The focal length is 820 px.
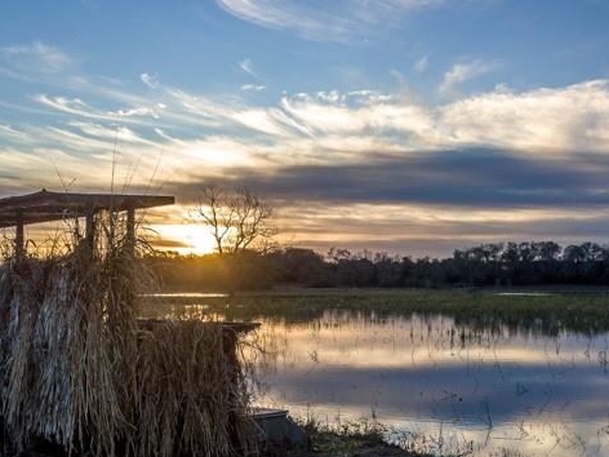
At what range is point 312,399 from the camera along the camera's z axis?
53.6ft

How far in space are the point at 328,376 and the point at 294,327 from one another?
14747mm

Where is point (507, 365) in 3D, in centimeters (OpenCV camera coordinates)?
(535, 362, 2135)

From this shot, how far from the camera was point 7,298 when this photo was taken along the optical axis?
9353 mm

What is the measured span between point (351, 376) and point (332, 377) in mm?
549

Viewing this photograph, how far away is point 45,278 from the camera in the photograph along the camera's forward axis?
28.6 ft

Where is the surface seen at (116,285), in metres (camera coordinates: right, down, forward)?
(-1.84, 0.57, 8.18)

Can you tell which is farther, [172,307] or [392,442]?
[392,442]

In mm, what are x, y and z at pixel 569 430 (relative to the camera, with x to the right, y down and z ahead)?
(4438, 3383, 13500)

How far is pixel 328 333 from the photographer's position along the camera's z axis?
31.1 meters

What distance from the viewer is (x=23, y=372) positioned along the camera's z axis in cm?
838

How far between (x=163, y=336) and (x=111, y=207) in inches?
56.6

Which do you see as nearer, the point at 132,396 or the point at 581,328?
the point at 132,396

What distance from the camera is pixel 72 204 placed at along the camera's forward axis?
861cm

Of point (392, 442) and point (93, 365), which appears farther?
point (392, 442)

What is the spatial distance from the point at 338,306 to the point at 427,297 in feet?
30.5

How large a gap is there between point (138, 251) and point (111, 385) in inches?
56.6

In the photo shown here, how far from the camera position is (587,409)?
50.2ft

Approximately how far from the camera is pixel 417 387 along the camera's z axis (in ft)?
58.6

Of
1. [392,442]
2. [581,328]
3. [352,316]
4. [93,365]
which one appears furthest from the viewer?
[352,316]

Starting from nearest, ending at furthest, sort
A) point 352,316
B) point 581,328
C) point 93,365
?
1. point 93,365
2. point 581,328
3. point 352,316

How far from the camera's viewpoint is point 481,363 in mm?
21943

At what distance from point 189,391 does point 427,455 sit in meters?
3.64
